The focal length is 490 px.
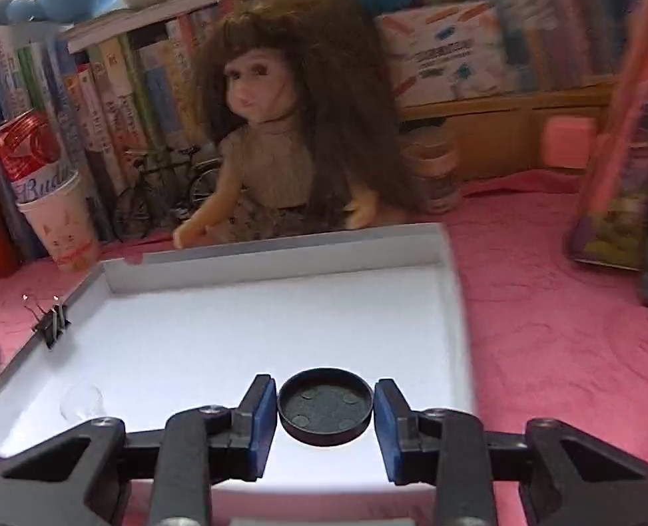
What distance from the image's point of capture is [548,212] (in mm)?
419

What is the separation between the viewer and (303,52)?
35.9 centimetres

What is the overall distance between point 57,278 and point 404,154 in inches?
15.36

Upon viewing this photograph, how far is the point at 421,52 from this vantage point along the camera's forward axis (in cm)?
44.4

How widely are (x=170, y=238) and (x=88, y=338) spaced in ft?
0.582

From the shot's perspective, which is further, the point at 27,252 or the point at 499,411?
the point at 27,252

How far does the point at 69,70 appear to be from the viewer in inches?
19.04

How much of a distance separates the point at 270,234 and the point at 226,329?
134 mm

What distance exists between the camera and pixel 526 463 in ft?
0.268

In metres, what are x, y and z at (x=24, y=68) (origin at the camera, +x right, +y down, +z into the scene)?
(-0.350, -0.229, 0.473)

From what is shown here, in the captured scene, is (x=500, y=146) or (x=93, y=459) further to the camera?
(x=500, y=146)

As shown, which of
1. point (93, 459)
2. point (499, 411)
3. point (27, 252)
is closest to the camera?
point (93, 459)

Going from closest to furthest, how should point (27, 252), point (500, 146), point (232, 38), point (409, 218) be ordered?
point (232, 38), point (409, 218), point (500, 146), point (27, 252)

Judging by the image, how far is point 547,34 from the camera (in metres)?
0.430

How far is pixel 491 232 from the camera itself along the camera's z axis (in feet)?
1.328

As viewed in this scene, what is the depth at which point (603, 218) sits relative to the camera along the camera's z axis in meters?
0.307

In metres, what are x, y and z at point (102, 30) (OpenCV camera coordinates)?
(-0.242, -0.255, 0.464)

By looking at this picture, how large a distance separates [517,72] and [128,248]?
0.454 meters

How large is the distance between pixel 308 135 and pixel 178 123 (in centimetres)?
20.4

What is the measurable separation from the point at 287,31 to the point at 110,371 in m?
0.285

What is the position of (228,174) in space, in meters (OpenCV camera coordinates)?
(-0.088, -0.082, 0.449)

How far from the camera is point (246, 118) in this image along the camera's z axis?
0.403 metres
